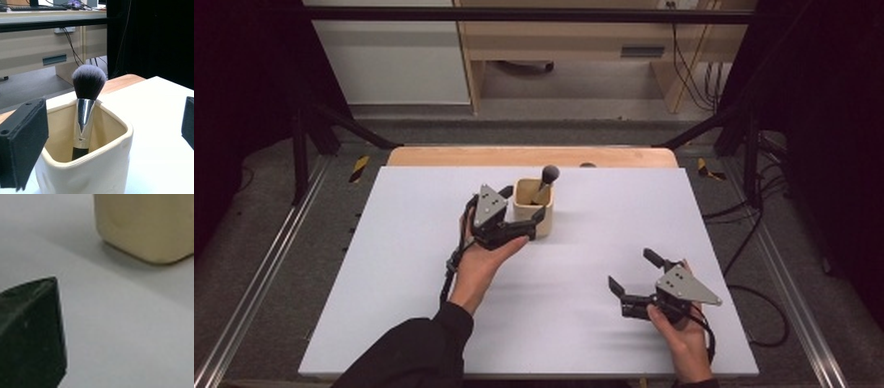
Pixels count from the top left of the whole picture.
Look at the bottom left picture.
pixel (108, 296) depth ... 27 centimetres
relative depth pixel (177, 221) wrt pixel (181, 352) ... 6 centimetres
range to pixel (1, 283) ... 30 centimetres
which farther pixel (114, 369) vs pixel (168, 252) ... pixel (168, 252)
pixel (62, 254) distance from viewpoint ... 33 centimetres
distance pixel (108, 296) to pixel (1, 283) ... 7 centimetres
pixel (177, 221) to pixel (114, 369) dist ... 11 centimetres
